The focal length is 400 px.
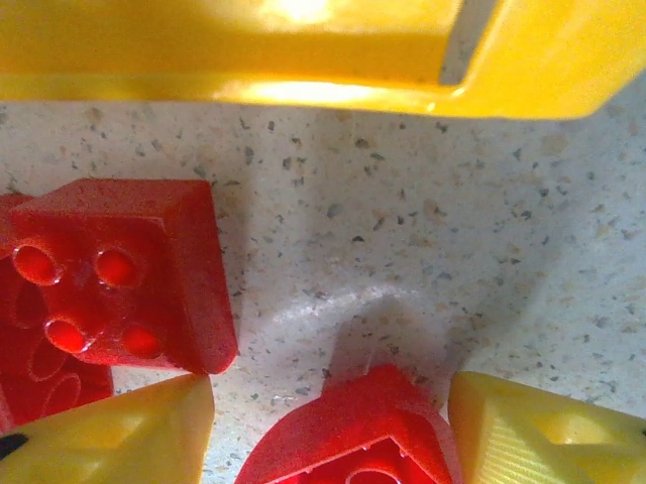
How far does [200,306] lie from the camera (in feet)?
0.26

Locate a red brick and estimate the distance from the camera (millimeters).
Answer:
(348, 444), 82 millimeters

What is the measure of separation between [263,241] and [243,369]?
41 millimetres

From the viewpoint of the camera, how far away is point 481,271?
3.31 inches

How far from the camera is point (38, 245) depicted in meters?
0.07

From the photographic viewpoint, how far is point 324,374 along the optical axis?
0.342ft

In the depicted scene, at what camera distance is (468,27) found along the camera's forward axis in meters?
0.06

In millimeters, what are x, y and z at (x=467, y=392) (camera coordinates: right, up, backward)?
(30, -31, -83)

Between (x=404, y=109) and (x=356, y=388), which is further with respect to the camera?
(x=356, y=388)

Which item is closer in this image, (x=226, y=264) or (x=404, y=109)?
(x=404, y=109)

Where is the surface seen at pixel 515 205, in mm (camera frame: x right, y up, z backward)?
(37, 8, -76)

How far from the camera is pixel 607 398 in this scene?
0.311 ft

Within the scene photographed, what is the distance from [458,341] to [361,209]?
0.04 meters

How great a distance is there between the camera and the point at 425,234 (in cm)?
8.2

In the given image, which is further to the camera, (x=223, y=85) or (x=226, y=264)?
(x=226, y=264)

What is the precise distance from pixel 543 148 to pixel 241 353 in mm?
84

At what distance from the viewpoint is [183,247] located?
73 millimetres
